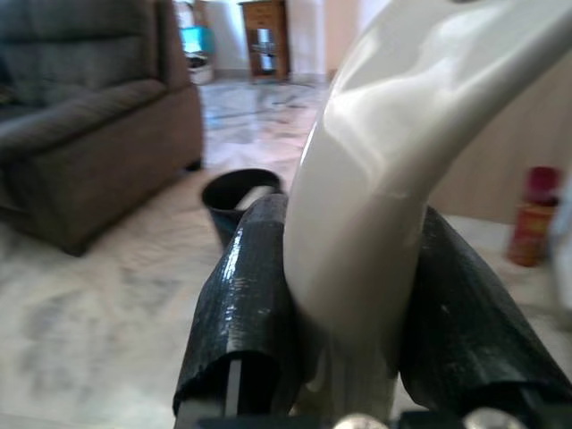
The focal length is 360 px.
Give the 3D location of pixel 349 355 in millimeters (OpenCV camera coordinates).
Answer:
(11, 25, 62)

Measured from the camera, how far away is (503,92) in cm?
6.7

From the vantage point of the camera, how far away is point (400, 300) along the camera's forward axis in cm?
6.1

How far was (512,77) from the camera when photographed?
2.48 inches

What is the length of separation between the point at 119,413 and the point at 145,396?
66 mm

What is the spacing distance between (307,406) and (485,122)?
7.0cm

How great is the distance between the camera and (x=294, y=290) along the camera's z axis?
64 millimetres

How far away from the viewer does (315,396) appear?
0.223 feet

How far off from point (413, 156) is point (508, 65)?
2.1 centimetres

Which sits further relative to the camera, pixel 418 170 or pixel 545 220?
pixel 545 220

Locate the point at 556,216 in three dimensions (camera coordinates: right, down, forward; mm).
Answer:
(749, 20, 1005)

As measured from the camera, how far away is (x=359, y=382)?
6.5 centimetres

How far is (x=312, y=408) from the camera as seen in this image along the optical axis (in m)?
0.07

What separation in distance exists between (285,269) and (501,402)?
52 mm

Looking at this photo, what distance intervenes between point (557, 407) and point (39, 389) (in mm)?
1217

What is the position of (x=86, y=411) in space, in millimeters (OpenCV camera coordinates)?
(-499, 504, 906)

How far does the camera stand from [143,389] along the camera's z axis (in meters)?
0.93

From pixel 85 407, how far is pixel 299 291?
110.1 centimetres

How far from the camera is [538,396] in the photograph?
7.0cm
